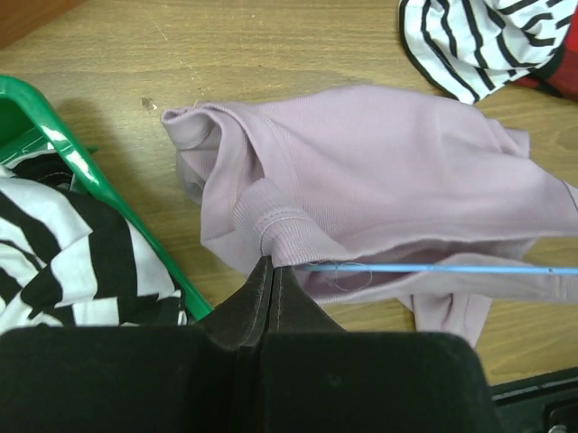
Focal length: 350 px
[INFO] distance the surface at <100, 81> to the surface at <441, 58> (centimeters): 26.6
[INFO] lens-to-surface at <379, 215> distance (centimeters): 26.1
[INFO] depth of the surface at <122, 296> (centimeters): 16.7
